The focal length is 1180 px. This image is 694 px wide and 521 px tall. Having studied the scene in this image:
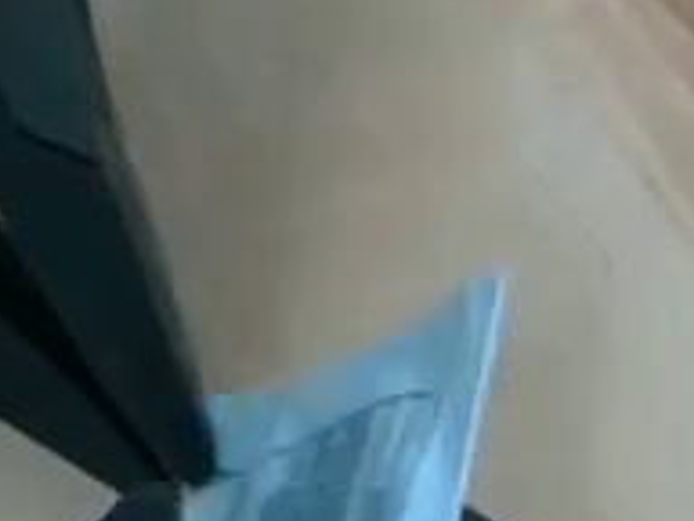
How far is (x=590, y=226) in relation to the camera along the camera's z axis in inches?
4.78

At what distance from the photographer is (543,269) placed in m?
0.122

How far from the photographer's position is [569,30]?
0.129m

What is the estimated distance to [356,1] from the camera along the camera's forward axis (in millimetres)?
140

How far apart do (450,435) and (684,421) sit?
0.081ft

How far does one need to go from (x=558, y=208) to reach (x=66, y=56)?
0.169 feet

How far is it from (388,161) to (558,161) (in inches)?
0.73

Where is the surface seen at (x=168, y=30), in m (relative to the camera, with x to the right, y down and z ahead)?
(-0.023, -0.029, 0.150)

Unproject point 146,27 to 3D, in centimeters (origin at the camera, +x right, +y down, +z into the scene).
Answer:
(-2.6, -3.0, 15.2)

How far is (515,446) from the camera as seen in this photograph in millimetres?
117

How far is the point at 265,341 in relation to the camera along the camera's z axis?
131 millimetres

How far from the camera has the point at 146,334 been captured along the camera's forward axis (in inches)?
5.04

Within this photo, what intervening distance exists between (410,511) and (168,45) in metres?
0.074

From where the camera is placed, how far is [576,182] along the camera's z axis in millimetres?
123

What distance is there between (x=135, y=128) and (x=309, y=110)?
0.93 inches

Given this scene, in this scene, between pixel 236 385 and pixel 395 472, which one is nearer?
pixel 395 472

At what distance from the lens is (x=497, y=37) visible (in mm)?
132

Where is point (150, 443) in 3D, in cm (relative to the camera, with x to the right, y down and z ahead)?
(-2.2, 2.0, 12.8)
